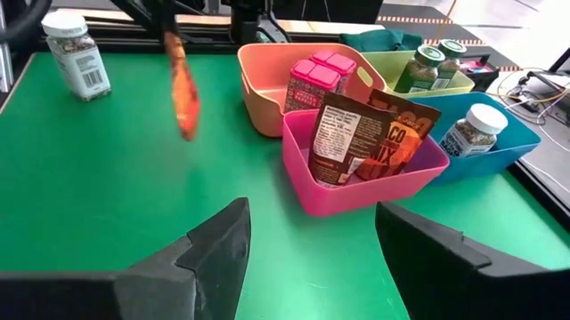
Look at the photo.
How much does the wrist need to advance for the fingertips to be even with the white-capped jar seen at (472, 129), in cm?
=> 25.6 centimetres.
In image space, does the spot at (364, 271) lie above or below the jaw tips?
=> Below.
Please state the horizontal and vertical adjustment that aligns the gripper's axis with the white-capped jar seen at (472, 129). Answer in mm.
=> Right 218 millimetres / down 32 millimetres.
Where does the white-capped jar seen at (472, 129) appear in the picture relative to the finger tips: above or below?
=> Above.
